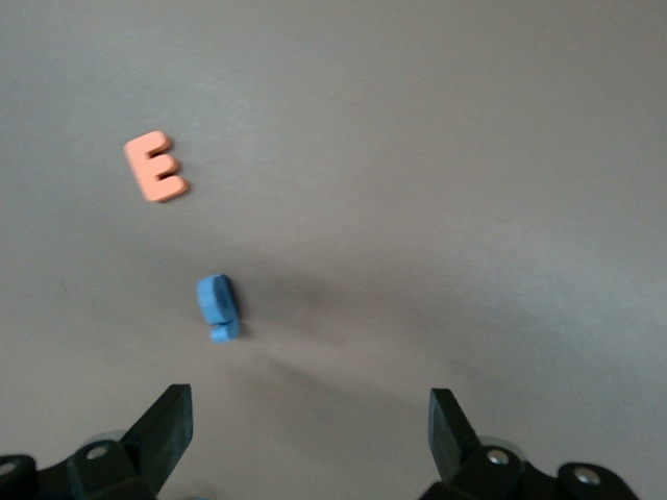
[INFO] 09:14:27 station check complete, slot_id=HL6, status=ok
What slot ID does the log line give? The slot ID is HL6.
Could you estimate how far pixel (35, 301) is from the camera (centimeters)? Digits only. 21.5
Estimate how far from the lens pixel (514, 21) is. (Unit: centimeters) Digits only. 20.1
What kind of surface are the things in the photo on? They are on a plain, smooth grey surface.
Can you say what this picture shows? It shows an orange letter E and a curved blue piece on a plain grey surface, with two black gripper fingers at the bottom edge.
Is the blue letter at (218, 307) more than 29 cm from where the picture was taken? no
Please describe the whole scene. Two small colourful pieces sit on a mostly empty grey surface: an orange letter E towards the upper left, and a curved blue piece below it. Black gripper fingers with round metal screws or bolts reach in from the bottom left and bottom right. Soft shadows fall across the middle of the surface.
